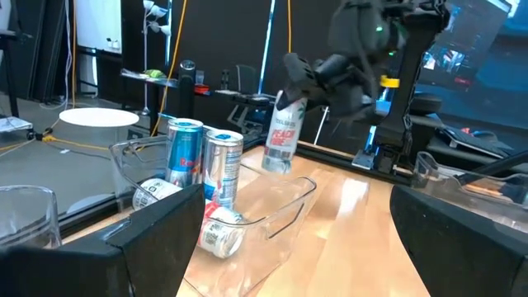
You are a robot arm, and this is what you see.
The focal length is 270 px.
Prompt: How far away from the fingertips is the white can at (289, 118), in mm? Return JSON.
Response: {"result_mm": 375}

